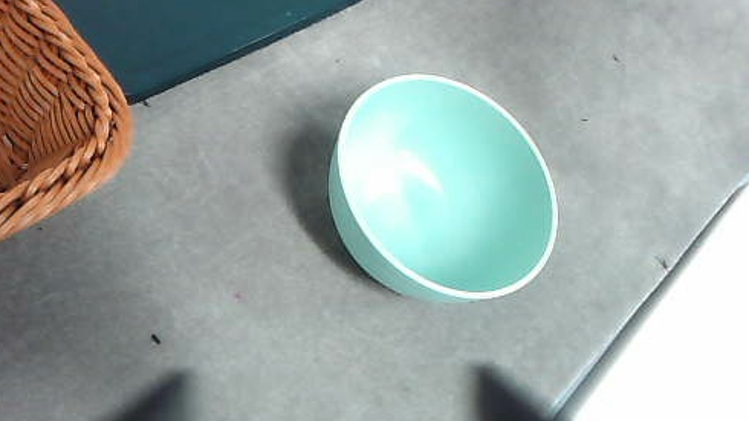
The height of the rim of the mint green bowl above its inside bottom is 54 millimeters.
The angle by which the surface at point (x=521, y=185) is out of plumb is 18 deg.
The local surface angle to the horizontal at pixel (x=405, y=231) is 4 deg.
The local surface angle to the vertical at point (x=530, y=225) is 20 deg.
